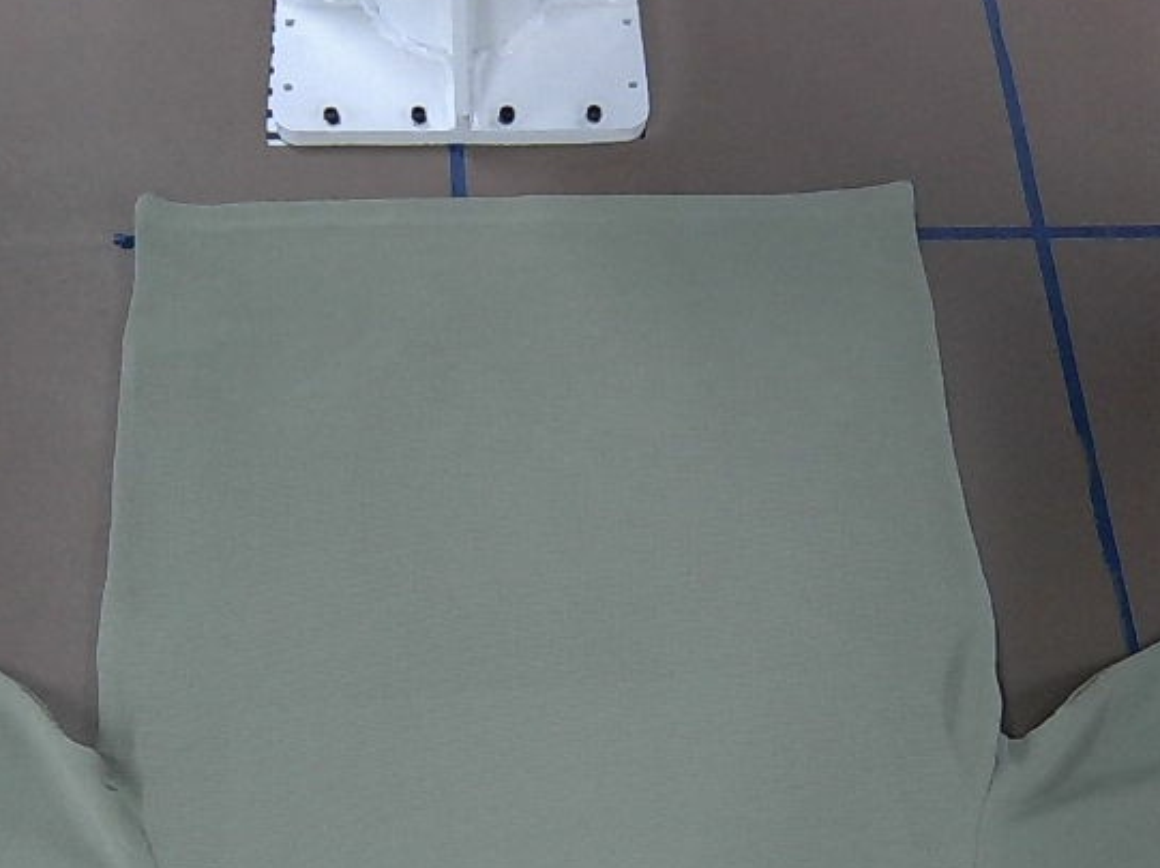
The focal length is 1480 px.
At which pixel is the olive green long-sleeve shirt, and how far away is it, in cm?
(549, 693), 86.0 cm
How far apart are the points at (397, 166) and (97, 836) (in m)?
0.499
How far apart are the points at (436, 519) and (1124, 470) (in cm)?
44.1
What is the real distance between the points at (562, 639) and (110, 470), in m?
0.299
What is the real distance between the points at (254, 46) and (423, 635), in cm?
48.0
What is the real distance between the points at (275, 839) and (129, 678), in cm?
13.0
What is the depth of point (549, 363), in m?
0.959
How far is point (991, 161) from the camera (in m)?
1.051
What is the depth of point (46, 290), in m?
0.967
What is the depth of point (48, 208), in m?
0.991
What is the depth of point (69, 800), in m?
0.818
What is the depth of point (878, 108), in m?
1.062
